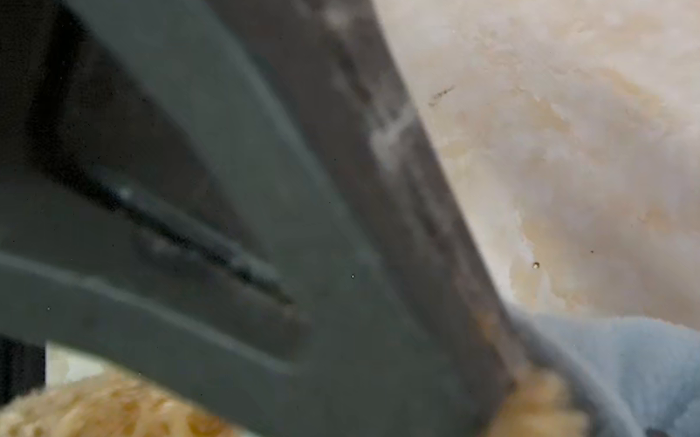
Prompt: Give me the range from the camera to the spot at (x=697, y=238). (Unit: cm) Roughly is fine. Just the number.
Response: 25

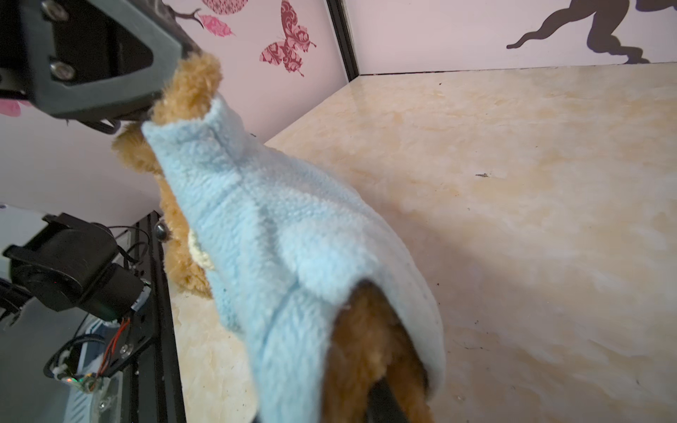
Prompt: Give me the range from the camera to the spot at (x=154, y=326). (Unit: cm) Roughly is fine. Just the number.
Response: 32

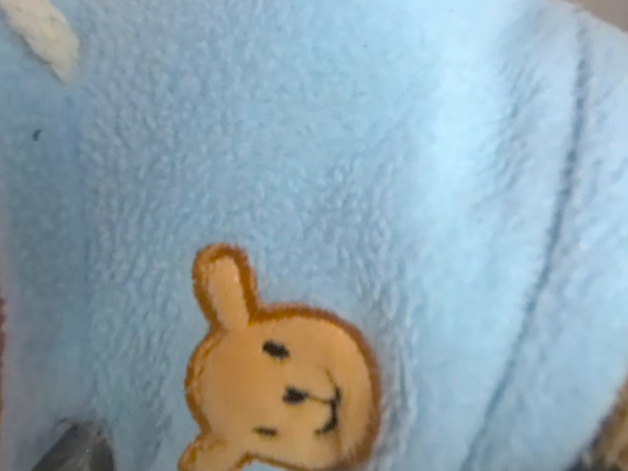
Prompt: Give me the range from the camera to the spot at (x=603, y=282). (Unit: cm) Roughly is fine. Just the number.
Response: 8

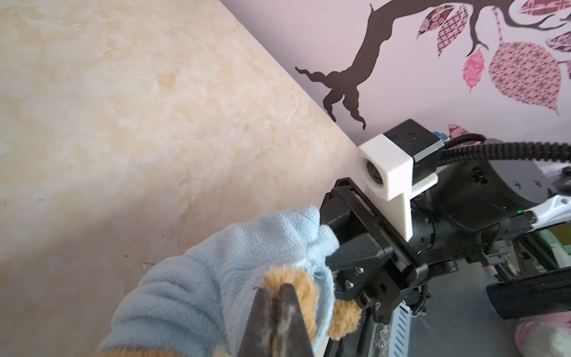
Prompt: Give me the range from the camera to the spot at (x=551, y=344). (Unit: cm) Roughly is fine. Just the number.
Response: 55

